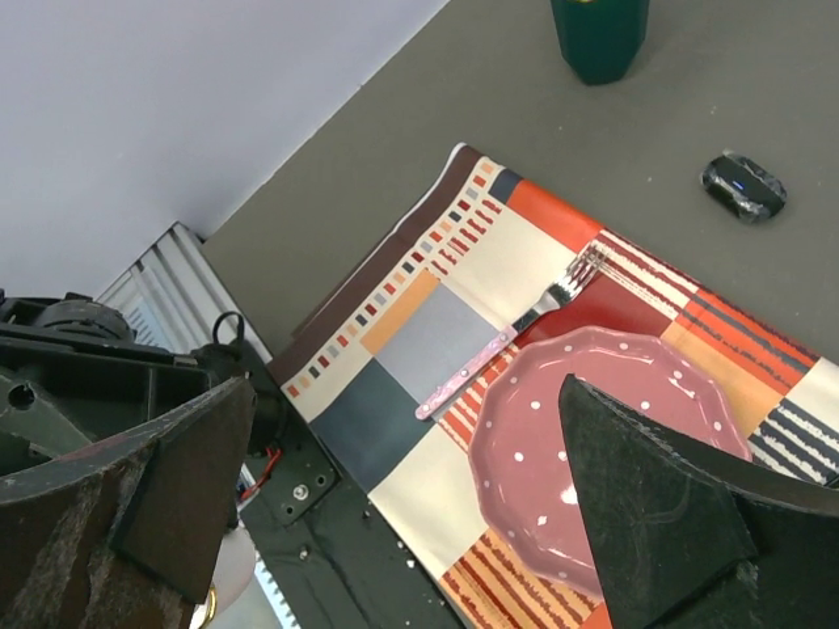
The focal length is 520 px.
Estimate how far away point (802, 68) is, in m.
0.446
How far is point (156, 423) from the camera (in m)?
0.106
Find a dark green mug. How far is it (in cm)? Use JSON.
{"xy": [601, 33], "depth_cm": 44.2}
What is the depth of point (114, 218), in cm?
60.3
